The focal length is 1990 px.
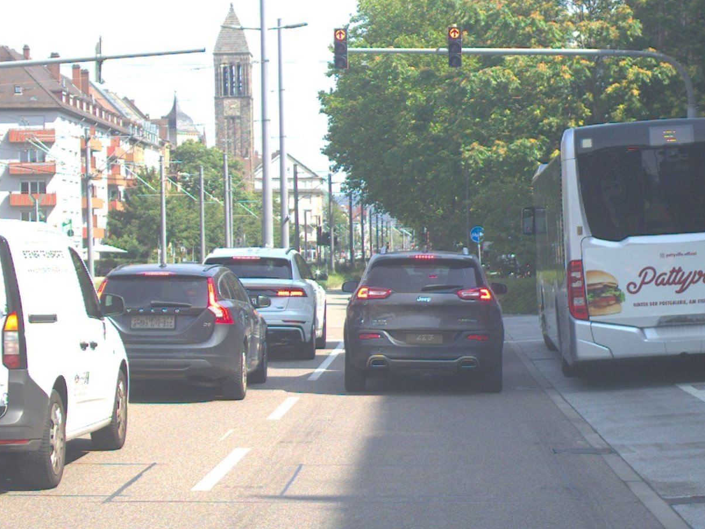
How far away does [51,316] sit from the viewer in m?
13.0

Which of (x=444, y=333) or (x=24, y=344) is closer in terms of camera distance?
(x=24, y=344)

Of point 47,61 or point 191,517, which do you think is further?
point 47,61

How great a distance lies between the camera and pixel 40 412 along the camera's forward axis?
1267cm

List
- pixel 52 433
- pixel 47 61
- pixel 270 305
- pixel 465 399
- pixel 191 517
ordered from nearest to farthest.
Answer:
1. pixel 191 517
2. pixel 52 433
3. pixel 465 399
4. pixel 270 305
5. pixel 47 61

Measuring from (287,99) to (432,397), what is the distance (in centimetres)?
3987

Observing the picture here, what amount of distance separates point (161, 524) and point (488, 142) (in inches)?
2624

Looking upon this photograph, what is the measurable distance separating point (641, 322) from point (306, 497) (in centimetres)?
1015

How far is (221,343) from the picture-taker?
21.0m

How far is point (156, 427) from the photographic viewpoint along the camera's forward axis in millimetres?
18177

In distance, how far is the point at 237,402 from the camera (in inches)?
840

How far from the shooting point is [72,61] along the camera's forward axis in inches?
1565

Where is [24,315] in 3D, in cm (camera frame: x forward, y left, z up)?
(1278, 209, -33)

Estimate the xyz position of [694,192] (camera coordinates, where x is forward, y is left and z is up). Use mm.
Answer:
(22317, -3843, 800)

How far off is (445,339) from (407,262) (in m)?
0.99

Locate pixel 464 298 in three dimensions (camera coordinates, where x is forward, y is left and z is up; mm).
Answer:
(22303, -1257, -372)

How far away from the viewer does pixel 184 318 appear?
2087 centimetres

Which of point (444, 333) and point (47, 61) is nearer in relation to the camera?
point (444, 333)

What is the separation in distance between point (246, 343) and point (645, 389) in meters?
4.79

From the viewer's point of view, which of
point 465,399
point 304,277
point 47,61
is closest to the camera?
point 465,399

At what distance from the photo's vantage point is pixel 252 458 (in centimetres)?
1539

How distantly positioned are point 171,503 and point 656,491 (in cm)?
328

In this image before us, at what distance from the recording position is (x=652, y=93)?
7701 cm
